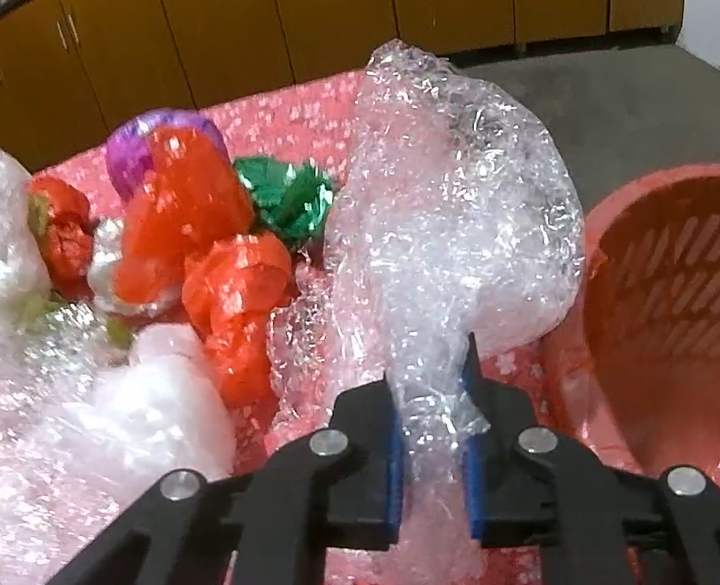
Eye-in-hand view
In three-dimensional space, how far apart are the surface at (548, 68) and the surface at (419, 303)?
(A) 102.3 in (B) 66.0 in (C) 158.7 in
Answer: B
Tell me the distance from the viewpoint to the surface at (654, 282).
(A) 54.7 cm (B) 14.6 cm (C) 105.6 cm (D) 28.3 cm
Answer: D
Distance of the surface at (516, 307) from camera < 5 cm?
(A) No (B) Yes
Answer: A
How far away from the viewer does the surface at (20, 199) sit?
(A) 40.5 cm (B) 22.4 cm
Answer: B
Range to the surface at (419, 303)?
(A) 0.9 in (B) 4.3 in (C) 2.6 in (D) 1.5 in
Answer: B
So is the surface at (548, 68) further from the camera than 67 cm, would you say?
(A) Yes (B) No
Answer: A
